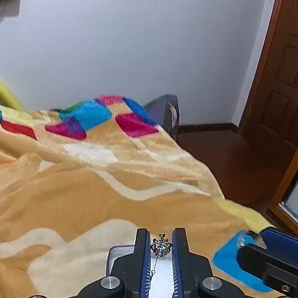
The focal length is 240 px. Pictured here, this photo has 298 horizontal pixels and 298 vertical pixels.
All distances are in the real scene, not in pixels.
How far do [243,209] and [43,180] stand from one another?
330 mm

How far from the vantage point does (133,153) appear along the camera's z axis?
65.1cm

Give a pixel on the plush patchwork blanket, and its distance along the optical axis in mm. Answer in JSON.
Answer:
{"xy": [11, 205], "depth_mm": 289}

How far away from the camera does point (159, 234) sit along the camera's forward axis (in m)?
0.313

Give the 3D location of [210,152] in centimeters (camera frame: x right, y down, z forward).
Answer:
(47.4, 2.6, 184.9)

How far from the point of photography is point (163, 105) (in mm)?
1526

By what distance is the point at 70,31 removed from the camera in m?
1.221

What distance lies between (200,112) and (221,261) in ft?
6.073

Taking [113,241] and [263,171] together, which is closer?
[113,241]

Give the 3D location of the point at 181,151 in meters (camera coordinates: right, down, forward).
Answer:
(0.095, 0.006, 0.703)

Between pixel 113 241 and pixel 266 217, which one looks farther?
pixel 266 217

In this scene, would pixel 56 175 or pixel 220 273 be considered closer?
pixel 220 273

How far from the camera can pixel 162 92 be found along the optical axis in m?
1.746

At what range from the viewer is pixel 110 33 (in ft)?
4.403

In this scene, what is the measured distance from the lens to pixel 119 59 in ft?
4.800

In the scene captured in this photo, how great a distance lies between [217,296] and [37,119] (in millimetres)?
768

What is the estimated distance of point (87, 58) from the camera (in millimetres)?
1358

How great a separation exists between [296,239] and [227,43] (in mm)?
1966
